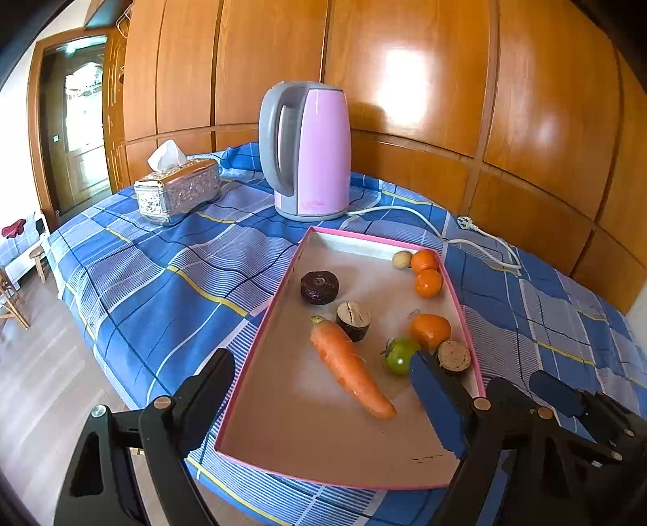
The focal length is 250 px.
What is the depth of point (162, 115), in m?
0.680
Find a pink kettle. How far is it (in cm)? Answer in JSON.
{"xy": [304, 128], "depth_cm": 33.2}
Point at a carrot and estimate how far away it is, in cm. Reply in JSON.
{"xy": [333, 346], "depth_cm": 19.2}
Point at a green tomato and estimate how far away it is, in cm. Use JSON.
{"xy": [400, 349], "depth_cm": 19.2}
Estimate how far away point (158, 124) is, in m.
0.713
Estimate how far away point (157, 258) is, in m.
0.330
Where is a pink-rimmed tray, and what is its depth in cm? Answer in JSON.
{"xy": [290, 421], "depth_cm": 16.2}
